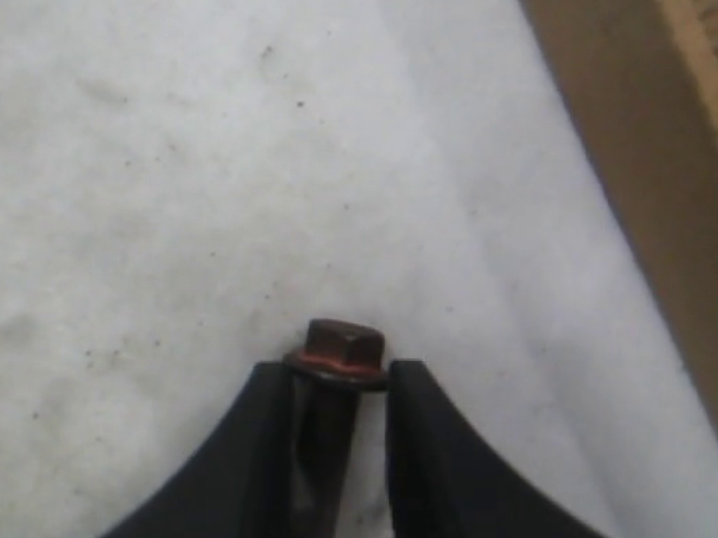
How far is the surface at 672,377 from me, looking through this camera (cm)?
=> It's roughly 14.8 cm from the lens.
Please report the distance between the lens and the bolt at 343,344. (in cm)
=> The bolt at 343,344 sits about 11.6 cm away.
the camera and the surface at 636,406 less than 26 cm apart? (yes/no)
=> Yes.
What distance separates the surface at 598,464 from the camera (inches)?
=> The surface at 598,464 sits about 5.7 in away.
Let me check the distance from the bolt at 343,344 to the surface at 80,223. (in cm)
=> About 5.2 cm, straight-line.
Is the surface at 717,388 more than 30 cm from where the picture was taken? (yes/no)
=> No.
